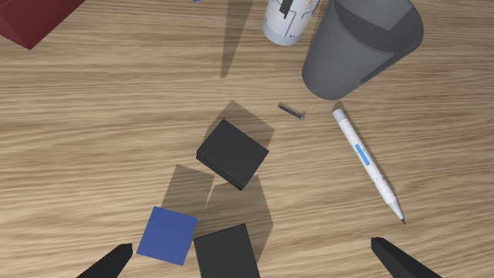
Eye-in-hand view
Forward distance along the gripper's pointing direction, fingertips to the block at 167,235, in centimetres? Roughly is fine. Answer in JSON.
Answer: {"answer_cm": 7}
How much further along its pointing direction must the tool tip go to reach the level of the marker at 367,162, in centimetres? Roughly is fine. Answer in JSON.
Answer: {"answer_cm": 16}
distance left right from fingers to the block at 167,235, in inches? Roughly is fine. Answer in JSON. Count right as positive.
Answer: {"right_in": -2}
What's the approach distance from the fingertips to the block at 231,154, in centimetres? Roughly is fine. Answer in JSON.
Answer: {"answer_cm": 12}
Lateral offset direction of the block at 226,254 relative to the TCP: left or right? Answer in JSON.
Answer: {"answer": "left"}
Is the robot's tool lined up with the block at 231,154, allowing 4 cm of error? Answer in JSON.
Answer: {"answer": true}
